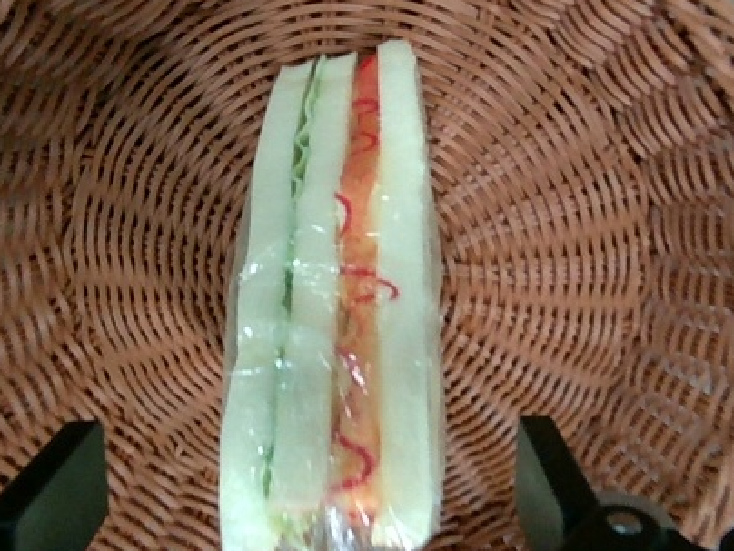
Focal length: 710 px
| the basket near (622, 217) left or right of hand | Right. |
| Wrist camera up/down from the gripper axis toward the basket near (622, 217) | Up. |
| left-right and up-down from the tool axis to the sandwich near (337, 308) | Left 0.5 cm and up 2.5 cm. |
